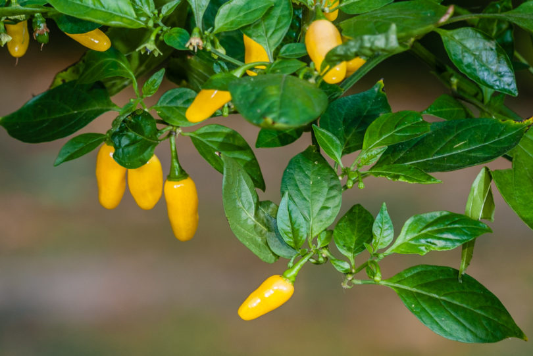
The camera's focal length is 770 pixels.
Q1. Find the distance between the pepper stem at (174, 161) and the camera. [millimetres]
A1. 382 millimetres

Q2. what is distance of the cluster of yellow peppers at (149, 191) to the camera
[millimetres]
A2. 380 millimetres

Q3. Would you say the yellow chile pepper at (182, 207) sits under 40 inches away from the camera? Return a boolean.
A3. true

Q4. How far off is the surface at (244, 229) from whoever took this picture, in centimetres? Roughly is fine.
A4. 35 centimetres

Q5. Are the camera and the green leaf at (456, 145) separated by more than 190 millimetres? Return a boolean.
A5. true

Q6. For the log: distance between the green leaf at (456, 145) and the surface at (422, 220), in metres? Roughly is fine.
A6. 0.04 metres

